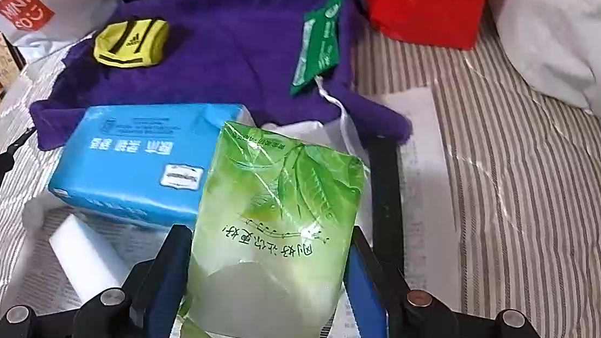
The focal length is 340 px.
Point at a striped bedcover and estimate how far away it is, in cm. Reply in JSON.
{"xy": [544, 154], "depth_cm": 20.5}
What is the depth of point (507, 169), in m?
0.208
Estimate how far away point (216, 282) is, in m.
0.099
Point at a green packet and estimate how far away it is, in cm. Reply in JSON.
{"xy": [279, 205], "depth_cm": 10.4}
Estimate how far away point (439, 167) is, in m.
0.221
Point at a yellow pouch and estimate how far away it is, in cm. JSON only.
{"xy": [127, 43], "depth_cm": 38.7}
